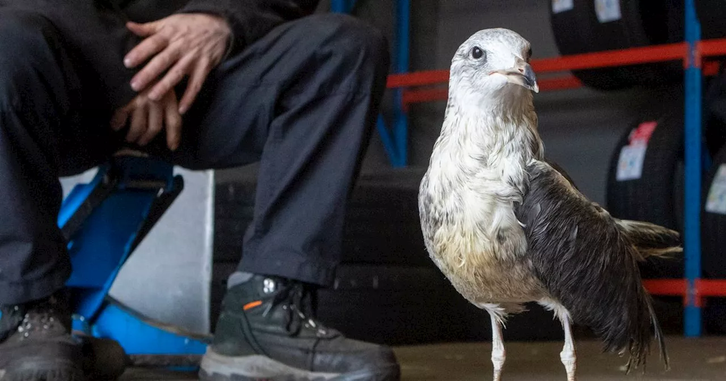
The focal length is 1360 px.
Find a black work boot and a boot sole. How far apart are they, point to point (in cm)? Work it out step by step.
Black work boot: at (287, 340), depth ≈ 187.2 cm
Boot sole: at (279, 371), depth ≈ 187.8 cm
Offset in the image plane ≈ 4.4 cm
Depth offset = 187.8 - 187.2 = 0.6 cm
Total distance = √(offset in the image plane² + depth offset²) = √(4.4² + 0.6²) = 4.4 cm
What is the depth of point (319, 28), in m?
1.947
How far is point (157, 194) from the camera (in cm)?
211.2
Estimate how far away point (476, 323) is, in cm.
267.4
